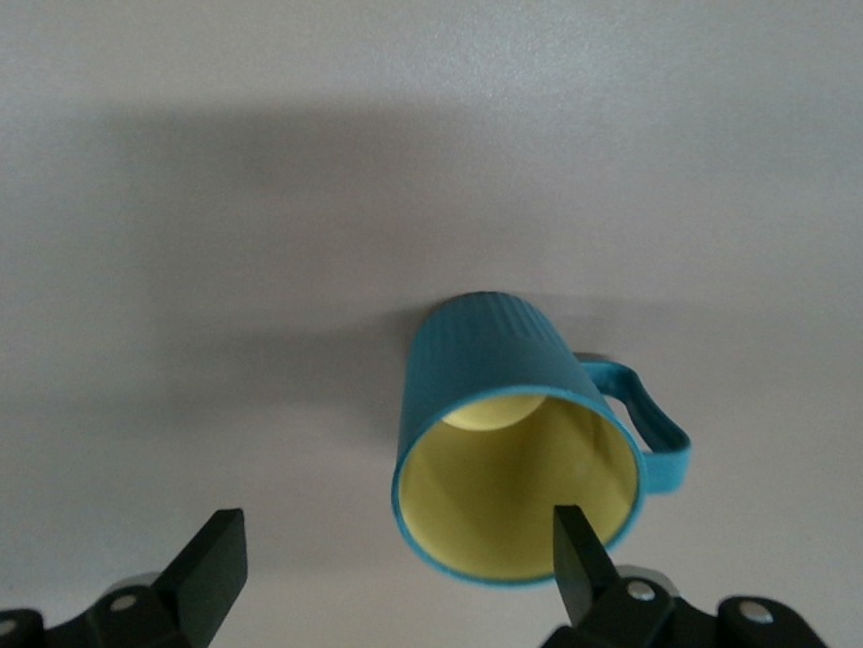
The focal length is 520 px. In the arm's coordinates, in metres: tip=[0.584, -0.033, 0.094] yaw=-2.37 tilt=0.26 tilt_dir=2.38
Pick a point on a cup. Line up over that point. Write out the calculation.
Cup: pixel (510, 432)
Spot straight below the gripper: (401, 503)
Gap right in the image ≈ 0.048 m
Gap up in the image ≈ -0.025 m (measured in the arm's xy plane; from this camera angle, the point appears above the landing spot)
Image right, in the arm's axes = (cos(yaw), sin(yaw)) = (cos(-2.37), sin(-2.37)) = (-0.717, -0.697)
Image up, in the arm's axes = (-sin(yaw), cos(yaw)) = (0.697, -0.717)
Move = gap right * image right + gap up * image up = 0.048 * (-0.717, -0.697) + (-0.025) * (0.697, -0.717) = (-0.052, -0.016) m
Target = tip + move = (0.584, -0.033) + (-0.052, -0.016) = (0.532, -0.049) m
Distance to move = sqrt((-0.052)^2 + (-0.016)^2) = 0.054 m
Lined up to begin with (within 0.02 m)? 0.054 >= 0.02, so no
